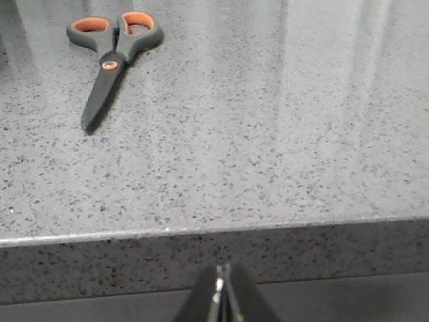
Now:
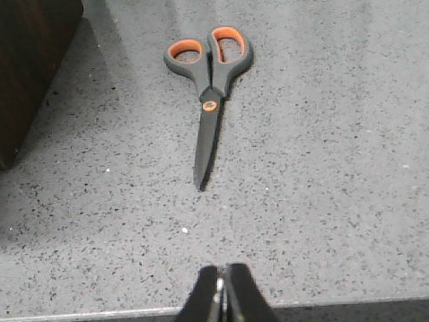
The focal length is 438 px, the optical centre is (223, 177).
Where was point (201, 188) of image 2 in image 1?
[88, 133]
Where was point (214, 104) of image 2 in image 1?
[114, 63]
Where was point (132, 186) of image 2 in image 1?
[5, 129]
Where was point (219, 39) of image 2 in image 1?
[129, 24]
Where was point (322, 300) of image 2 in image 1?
[214, 226]
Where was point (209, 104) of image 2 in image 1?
[109, 63]
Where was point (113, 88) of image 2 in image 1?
[4, 53]
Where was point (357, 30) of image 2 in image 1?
[267, 27]
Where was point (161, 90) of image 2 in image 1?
[60, 56]
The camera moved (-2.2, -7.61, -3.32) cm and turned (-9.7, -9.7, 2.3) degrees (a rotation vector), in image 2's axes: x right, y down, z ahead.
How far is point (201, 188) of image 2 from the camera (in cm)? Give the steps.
Same point in image 1: (88, 133)
Lens distortion: small
With the camera's turn undone = (88, 133) rotated by (9.7, 9.7, -2.3) degrees = (160, 63)
Parallax in y = 63 - 188 = -125 px
Pixels from centre = 63 - 177 = -114 px
Depth = (focal length × move down - pixels from centre × move ahead) / parallax = (438 × (-7.61) - (-114) × (-3.32)) / (-125) = (-3333.18 - 378.48) / (-125) = -3711.66 / (-125) = 29.7 cm
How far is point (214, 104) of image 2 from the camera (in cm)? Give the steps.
Same point in image 1: (114, 63)
Lens distortion: small
With the camera's turn undone = (114, 63) rotated by (9.7, 9.7, -2.3) degrees = (180, -13)
Parallax in y = -13 - 104 = -117 px
Pixels from centre = -13 - 177 = -190 px
Depth = (focal length × move down - pixels from centre × move ahead) / parallax = (438 × (-7.61) - (-190) × (-3.32)) / (-117) = (-3333.18 - 630.8) / (-117) = -3963.98 / (-117) = 33.9 cm
